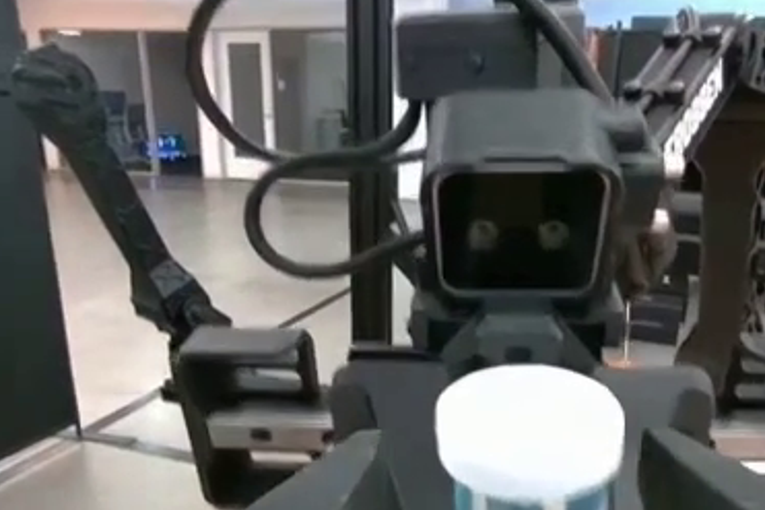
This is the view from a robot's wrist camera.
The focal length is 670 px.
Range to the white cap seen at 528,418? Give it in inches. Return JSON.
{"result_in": 3.6}

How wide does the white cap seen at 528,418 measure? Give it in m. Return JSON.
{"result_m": 0.026}

